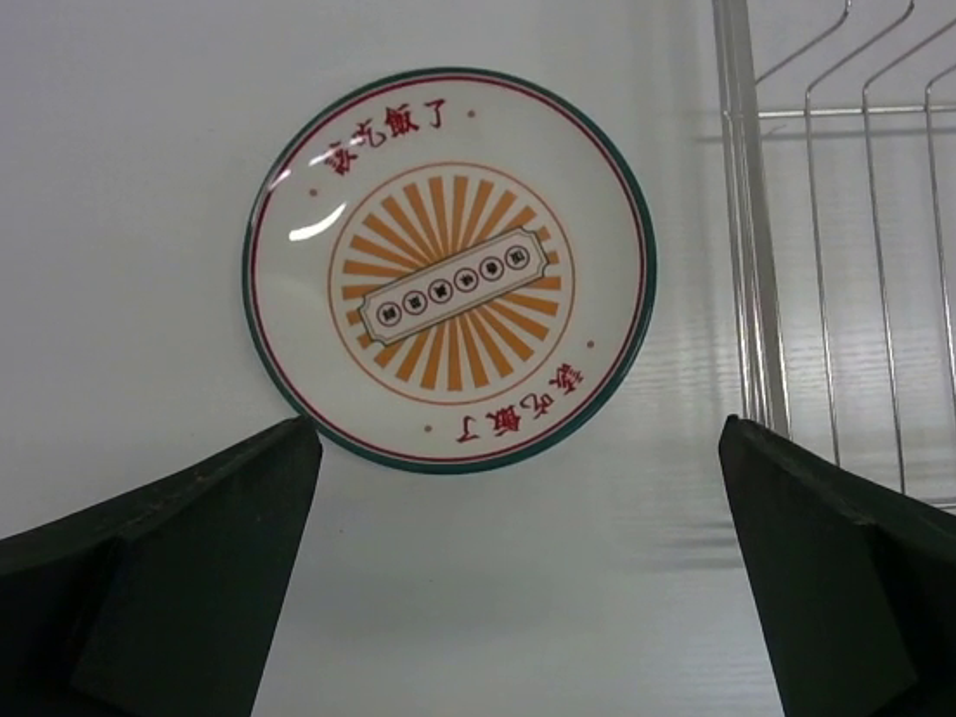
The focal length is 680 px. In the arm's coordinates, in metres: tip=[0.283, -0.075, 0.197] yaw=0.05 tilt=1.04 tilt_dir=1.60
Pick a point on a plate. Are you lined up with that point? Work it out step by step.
Plate: at (449, 250)
Going straight down, the gripper lands at: (522, 447)
Gap right in the picture ≈ -0.037 m
Gap up in the picture ≈ 0.100 m
Picture right, in the arm's axes = (cos(yaw), sin(yaw)) = (cos(0.05), sin(0.05)) = (0.999, 0.050)
Picture up, in the arm's axes = (-sin(yaw), cos(yaw)) = (-0.050, 0.999)
Move = gap right * picture right + gap up * picture up = -0.037 * (0.999, 0.050) + 0.100 * (-0.050, 0.999) = (-0.042, 0.098) m
New position = tip + move = (0.283, -0.075) + (-0.042, 0.098) = (0.241, 0.023) m
Length of the move = sqrt((-0.042)^2 + 0.098^2) = 0.107 m
Lined up (within 0.02 m)? 0.107 >= 0.02, so no
